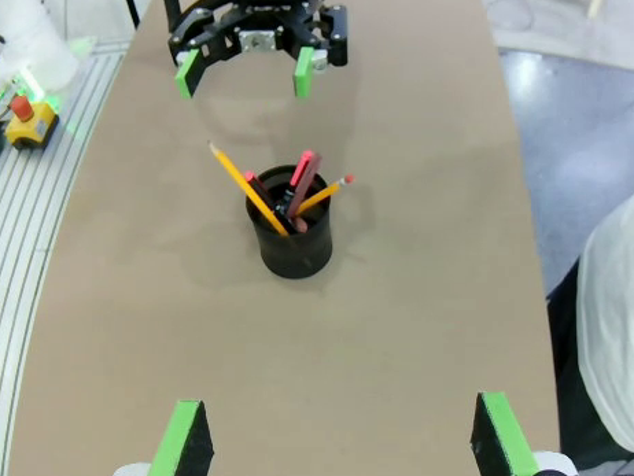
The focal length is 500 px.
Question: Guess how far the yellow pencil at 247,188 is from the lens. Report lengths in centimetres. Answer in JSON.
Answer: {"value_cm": 47.3}

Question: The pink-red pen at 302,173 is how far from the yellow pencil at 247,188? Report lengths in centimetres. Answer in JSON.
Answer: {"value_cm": 5.4}

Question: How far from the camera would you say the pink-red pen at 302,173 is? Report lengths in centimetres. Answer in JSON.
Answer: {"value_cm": 46.9}

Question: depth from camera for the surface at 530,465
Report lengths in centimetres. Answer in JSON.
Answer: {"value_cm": 9.5}

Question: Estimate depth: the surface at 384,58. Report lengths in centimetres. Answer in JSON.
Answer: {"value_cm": 71.7}

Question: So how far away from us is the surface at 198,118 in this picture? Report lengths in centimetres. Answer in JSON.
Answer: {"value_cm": 67.2}

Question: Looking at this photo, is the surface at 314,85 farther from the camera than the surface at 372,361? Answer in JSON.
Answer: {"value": true}

